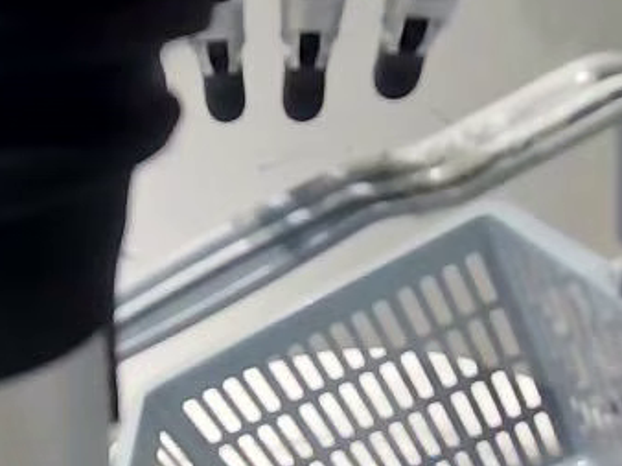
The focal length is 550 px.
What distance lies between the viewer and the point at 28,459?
0.237 feet

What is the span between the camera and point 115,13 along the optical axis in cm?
5.3

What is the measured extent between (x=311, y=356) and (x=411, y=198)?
22.5cm

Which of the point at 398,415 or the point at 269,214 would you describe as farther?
the point at 398,415

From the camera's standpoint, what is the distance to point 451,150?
18.0 cm

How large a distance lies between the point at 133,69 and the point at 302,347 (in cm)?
33.5

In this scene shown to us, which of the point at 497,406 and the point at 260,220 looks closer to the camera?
the point at 260,220

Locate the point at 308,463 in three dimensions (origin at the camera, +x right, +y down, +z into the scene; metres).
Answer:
(-0.004, 0.156, 0.400)

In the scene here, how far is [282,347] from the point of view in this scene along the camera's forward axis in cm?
37.2

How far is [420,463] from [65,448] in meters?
0.37

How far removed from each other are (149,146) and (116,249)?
0.59 inches

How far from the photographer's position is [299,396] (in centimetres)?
39.7

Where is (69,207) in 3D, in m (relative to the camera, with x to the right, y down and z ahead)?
(-0.026, -0.003, 0.058)

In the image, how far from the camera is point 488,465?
0.42 m

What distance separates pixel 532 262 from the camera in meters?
0.32

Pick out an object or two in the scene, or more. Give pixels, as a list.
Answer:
- handles (479,151)

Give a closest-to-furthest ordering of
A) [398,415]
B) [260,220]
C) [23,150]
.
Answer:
1. [23,150]
2. [260,220]
3. [398,415]

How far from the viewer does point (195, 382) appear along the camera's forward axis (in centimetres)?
36.3
